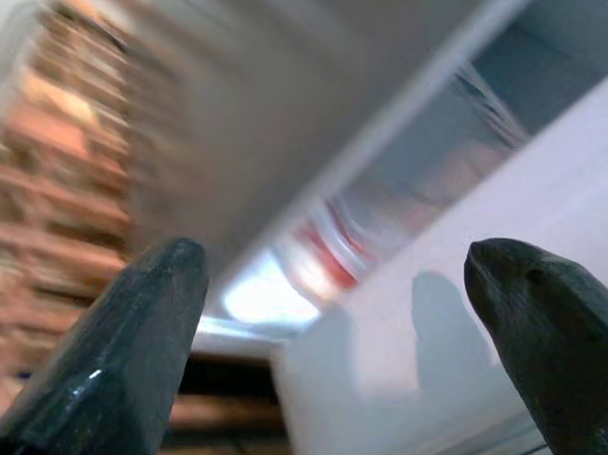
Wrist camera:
[request] Tell me if the spot at (x=199, y=301) is beyond 4.7 centimetres from the camera.
[reply] Yes
[request] From where this photo was taken, how far away is the spot at (x=157, y=325) in centimetres? Number only.
[reply] 7.0
[request] depth from camera for the spot at (x=125, y=420)
(in centimetres) Number only.
[reply] 6.2
